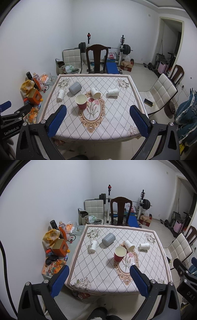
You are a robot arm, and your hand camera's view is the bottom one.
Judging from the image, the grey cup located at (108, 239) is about 12.4 cm long.
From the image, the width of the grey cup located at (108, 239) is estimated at 8.0 cm.
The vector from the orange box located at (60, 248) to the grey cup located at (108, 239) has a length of 40.6 cm.
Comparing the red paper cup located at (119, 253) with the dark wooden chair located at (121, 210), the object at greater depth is the dark wooden chair.
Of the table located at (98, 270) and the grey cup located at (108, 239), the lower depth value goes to the table.
